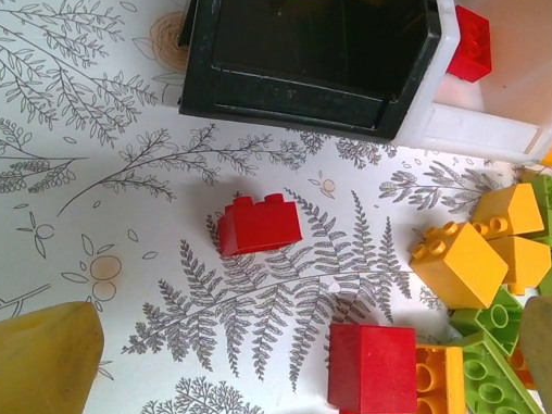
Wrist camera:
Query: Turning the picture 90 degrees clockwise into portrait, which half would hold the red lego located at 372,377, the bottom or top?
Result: bottom
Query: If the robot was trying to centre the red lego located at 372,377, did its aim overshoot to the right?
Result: no
